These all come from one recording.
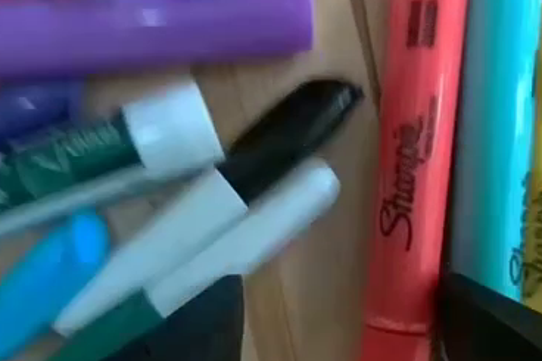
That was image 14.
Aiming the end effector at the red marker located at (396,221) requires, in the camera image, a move up.
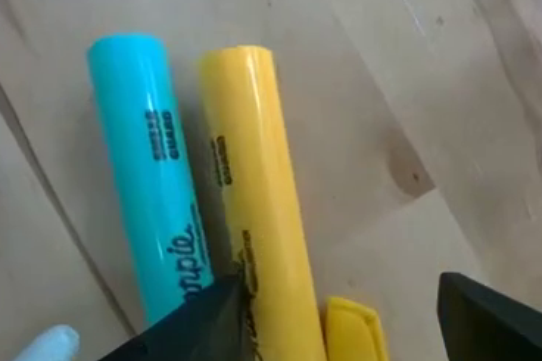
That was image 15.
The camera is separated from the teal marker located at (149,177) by 10.6 cm.
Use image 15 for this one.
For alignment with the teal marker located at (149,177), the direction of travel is left.
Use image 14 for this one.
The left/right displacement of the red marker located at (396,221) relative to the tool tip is 1.0 cm to the right.
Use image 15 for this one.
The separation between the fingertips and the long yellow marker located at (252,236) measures 2.6 cm.
